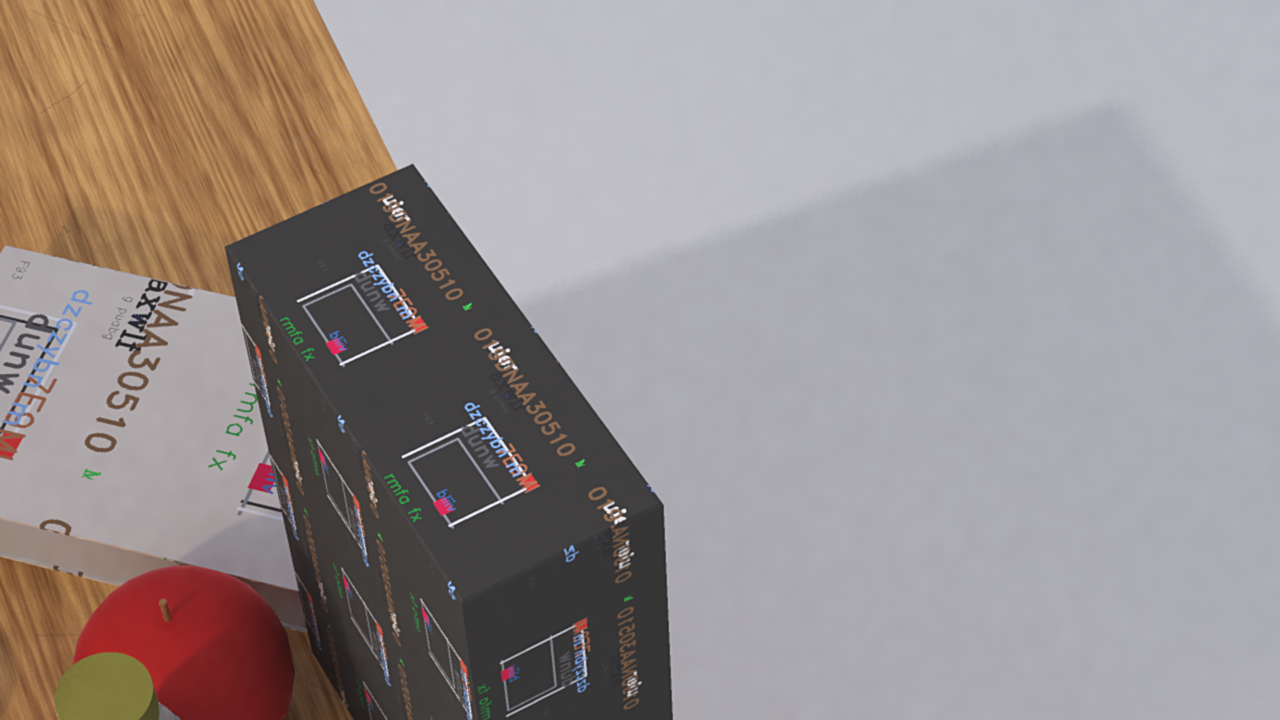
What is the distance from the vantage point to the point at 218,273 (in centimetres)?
117.5

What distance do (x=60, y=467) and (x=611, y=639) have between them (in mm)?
306

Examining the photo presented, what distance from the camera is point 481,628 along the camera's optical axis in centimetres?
81.9

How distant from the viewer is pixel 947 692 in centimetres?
202.6

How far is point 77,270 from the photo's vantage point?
1.143m

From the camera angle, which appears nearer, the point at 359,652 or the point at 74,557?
the point at 359,652

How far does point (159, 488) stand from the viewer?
107.6 cm

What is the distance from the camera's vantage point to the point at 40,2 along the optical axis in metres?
1.275

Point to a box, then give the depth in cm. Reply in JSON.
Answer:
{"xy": [445, 477], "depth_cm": 83.1}

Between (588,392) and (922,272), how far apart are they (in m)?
0.277

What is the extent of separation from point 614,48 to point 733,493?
46.0 centimetres

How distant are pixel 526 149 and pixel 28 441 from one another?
1.285 m

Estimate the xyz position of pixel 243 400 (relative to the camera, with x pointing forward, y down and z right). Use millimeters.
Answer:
(1100, 15, -147)

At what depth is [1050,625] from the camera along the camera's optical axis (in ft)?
6.750

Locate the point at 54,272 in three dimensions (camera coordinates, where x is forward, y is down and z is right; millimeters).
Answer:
(1142, -34, -226)

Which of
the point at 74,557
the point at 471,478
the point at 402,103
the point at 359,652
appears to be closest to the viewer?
the point at 471,478

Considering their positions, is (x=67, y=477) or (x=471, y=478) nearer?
(x=471, y=478)

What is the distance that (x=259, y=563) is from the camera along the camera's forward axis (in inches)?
41.49
